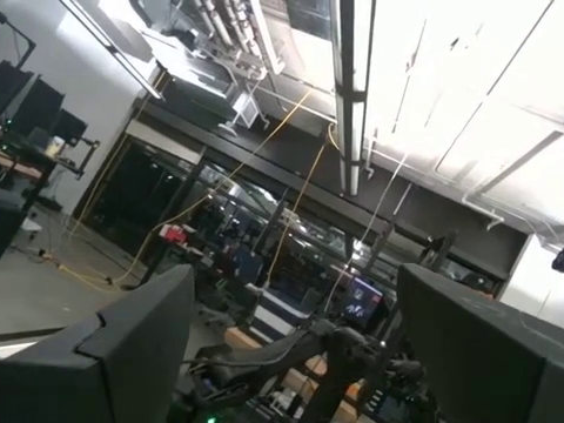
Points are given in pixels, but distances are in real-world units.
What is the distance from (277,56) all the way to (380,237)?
264.1 centimetres

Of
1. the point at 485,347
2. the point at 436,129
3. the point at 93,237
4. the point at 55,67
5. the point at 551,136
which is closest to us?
the point at 485,347

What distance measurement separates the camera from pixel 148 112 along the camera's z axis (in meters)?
5.940

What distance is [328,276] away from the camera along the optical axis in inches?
198.98

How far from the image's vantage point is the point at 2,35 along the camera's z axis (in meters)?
3.802

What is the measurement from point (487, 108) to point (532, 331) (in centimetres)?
358.2

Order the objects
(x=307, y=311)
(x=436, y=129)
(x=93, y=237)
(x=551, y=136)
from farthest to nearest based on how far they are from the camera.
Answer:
(x=93, y=237)
(x=436, y=129)
(x=551, y=136)
(x=307, y=311)

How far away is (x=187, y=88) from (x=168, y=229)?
2051mm

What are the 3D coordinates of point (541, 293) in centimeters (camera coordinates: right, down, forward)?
(296.3, 93.6, 442.5)

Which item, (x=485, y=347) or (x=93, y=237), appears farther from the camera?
(x=93, y=237)

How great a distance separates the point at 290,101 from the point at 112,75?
258.0cm

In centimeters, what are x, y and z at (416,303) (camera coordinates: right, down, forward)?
(3.4, 2.3, 9.7)

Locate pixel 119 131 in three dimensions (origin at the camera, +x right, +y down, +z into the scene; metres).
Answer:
(-2.494, -1.233, 5.726)

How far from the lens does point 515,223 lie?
4711 millimetres

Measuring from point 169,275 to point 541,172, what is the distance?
13.945 feet

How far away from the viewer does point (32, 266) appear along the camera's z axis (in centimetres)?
366.3

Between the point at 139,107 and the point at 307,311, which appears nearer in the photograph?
the point at 307,311

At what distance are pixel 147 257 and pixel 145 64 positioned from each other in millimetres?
2680

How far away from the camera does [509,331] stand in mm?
67

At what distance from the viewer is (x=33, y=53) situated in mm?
4190

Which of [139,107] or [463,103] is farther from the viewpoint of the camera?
[139,107]

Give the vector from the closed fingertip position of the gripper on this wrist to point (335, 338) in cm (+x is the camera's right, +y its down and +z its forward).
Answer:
(8.8, 20.5, 56.5)

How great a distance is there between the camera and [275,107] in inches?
207.18

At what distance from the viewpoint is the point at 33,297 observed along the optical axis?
3.095m

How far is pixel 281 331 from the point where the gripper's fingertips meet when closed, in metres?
2.265

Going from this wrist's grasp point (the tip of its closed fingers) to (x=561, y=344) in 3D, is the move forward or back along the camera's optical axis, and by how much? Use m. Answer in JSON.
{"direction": "back", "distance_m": 0.046}

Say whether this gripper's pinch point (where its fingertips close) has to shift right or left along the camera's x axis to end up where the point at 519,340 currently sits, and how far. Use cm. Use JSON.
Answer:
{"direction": "right", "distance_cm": 3.4}
